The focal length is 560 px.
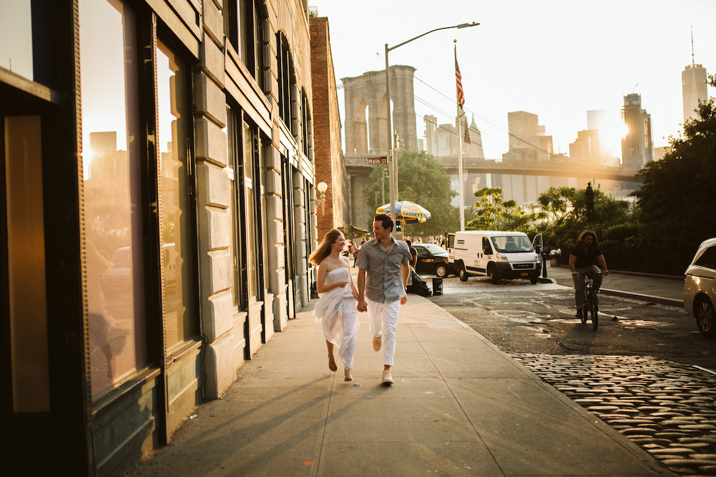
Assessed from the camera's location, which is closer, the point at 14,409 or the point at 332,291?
the point at 14,409

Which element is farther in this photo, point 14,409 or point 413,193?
point 413,193

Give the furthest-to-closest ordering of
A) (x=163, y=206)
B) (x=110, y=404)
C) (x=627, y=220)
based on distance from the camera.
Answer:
(x=627, y=220) → (x=163, y=206) → (x=110, y=404)

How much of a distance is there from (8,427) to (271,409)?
2218 mm

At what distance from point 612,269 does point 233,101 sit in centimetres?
1954

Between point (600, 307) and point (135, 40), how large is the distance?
37.2 ft

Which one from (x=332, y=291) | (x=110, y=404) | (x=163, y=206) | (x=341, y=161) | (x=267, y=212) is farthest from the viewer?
(x=341, y=161)

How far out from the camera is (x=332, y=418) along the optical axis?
4.52 m

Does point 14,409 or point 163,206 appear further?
point 163,206

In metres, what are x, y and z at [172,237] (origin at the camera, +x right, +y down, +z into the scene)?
(-1.50, -0.01, 4.54)

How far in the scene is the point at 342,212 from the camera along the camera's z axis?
44594mm

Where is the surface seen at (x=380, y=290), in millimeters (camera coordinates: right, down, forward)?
(233, 544, 5855)

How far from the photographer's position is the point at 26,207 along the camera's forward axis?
286 centimetres

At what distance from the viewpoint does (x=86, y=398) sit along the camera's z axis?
2896 millimetres

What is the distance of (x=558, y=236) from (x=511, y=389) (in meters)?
26.4

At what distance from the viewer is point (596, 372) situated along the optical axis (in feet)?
20.6

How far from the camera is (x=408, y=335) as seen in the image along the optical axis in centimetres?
879

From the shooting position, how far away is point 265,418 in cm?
451

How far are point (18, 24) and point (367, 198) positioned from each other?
66.8 metres

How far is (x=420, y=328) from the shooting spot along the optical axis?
9.57m

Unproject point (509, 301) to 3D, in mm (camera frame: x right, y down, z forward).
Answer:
(3870, 1610, 14383)

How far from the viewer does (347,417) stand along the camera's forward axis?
4.55 m

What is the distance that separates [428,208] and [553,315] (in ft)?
163
